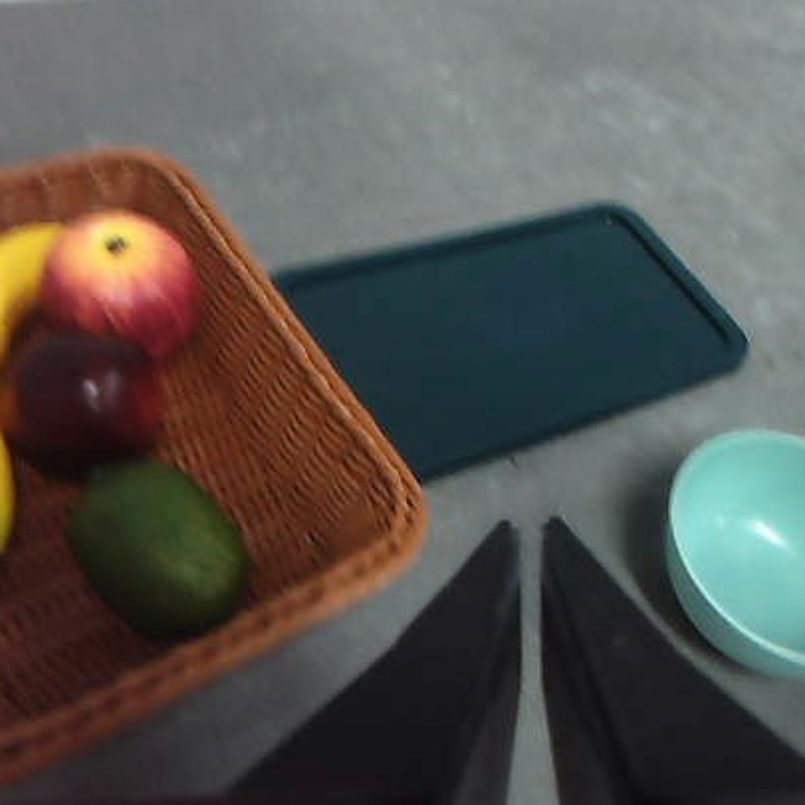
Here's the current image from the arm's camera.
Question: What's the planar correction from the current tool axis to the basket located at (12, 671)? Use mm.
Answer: left by 202, down by 175

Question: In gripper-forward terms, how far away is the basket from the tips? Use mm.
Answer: 176

